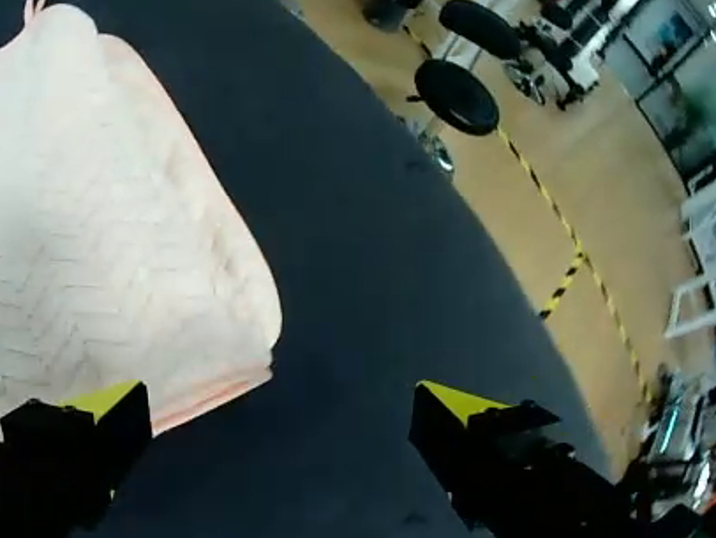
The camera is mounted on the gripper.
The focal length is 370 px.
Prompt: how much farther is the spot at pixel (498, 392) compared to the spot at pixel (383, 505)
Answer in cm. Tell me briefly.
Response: Something like 5.9 cm.

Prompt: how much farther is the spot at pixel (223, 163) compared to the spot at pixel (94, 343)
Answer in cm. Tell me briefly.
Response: Something like 9.1 cm.

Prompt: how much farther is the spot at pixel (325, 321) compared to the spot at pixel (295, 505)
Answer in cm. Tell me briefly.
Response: Something like 4.7 cm.

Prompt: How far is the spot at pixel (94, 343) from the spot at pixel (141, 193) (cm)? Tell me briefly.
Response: 10.3 cm or so.

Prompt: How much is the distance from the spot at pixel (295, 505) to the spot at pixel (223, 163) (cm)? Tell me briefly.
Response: That's roughly 23.0 cm.

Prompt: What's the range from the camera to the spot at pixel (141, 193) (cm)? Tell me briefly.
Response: That's 20.4 cm.

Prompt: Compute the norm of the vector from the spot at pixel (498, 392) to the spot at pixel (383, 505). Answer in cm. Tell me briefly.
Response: About 11.9 cm, straight-line.

